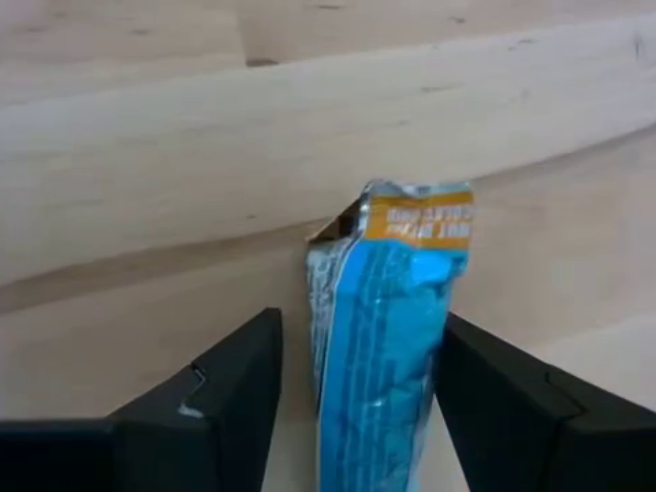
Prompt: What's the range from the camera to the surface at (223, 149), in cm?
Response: About 10.2cm.

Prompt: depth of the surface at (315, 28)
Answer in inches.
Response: The surface at (315, 28) sits about 4.2in away.

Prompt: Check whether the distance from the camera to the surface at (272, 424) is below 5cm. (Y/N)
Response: N

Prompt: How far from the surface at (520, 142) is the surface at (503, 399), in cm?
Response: It comes to 7.7cm.

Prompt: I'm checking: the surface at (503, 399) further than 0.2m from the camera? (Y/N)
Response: N

